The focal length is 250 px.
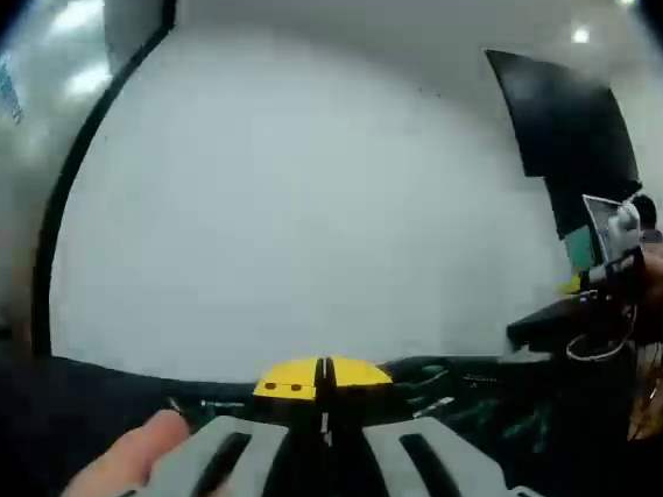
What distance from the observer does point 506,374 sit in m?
0.295

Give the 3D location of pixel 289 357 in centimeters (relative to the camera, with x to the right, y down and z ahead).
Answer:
(-11.5, 30.0, 62.1)

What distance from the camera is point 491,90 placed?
51.81 inches

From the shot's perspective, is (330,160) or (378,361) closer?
(378,361)

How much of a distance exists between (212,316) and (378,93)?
4.149 feet

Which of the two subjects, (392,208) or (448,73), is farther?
(448,73)

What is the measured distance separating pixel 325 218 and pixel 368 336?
1.318ft

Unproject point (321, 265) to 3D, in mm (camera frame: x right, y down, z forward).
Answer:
(-31, 52, 735)

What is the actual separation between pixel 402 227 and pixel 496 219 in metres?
0.785

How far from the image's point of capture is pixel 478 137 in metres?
1.414

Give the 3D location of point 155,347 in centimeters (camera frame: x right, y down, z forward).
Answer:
(-45.8, 25.8, 48.1)

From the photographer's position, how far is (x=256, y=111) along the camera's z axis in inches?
31.17

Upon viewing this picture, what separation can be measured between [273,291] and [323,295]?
0.148m

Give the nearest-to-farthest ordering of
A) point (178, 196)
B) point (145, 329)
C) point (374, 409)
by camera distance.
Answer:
point (374, 409) → point (145, 329) → point (178, 196)

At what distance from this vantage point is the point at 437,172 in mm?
1089

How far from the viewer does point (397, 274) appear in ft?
2.742

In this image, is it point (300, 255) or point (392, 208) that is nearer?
point (300, 255)

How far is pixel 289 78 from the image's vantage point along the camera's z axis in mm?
904

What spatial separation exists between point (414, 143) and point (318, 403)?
4.046 feet

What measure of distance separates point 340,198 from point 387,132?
48.2cm

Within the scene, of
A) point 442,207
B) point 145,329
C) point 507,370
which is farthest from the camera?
point 442,207

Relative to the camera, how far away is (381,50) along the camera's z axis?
1231 mm

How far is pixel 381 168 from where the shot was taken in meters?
0.945
